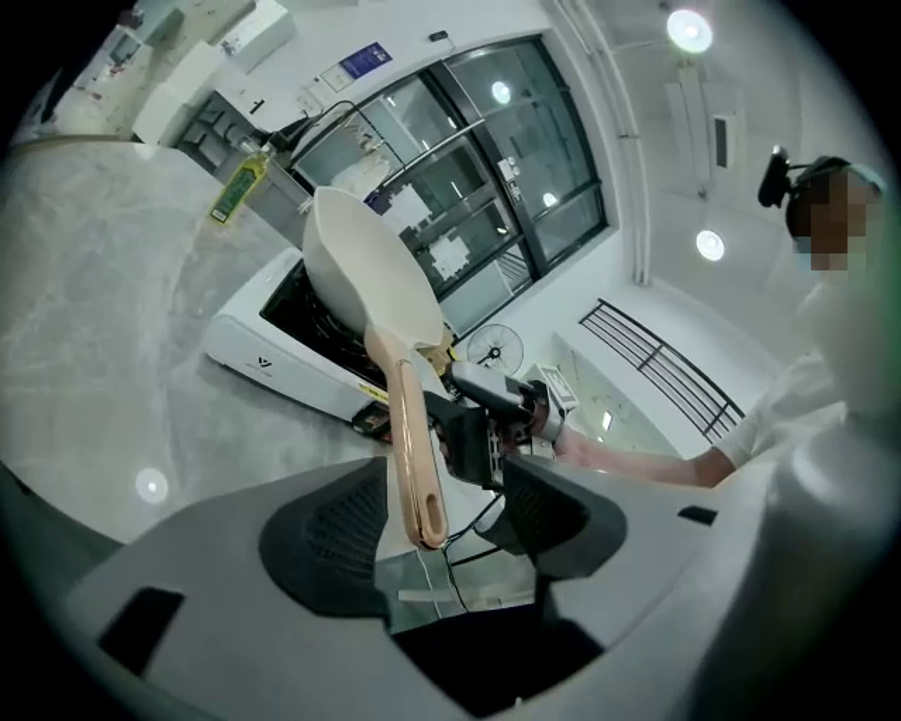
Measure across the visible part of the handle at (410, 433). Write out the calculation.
Actual span ≈ 2.7 cm
Edges: (391, 438), (428, 430)
Span in pixels = √((428 - 391)² + (438 - 430)²) = 38 px
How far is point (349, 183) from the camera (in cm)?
162.6
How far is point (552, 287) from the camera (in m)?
3.304
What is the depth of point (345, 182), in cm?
163.5
